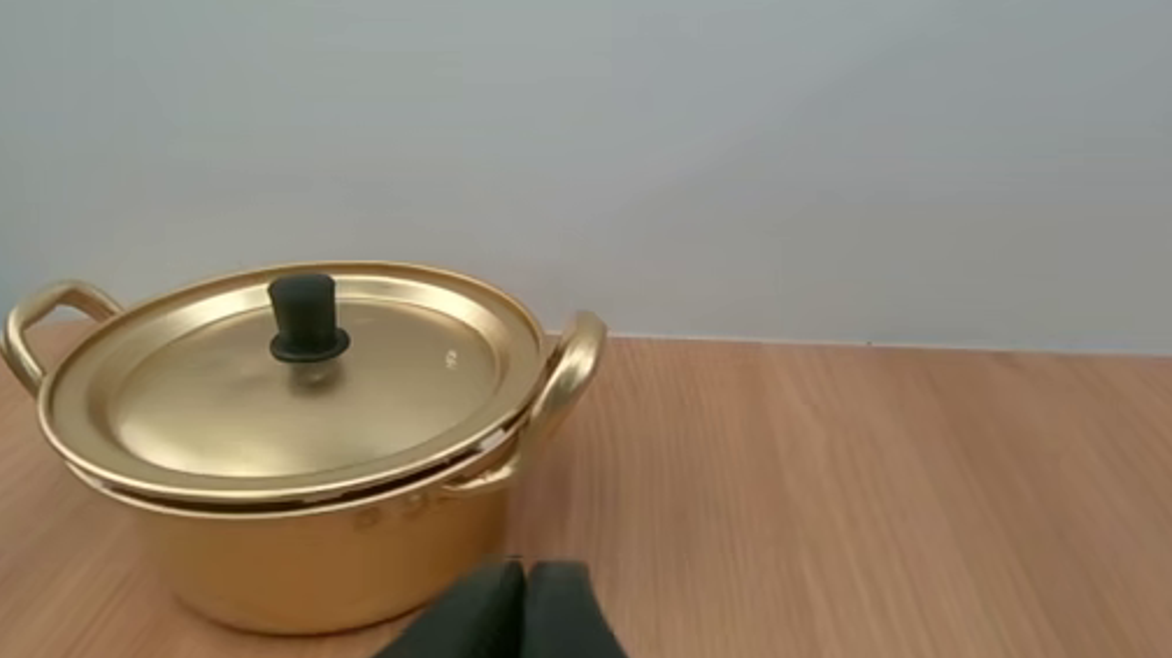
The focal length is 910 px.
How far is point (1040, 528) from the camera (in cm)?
36.6
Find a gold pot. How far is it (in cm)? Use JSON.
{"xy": [315, 435], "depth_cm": 27.9}
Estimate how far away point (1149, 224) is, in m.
0.46
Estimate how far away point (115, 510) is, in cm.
36.5
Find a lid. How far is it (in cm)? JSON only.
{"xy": [303, 382], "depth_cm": 30.6}
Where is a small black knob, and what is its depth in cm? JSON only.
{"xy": [303, 301], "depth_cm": 30.7}
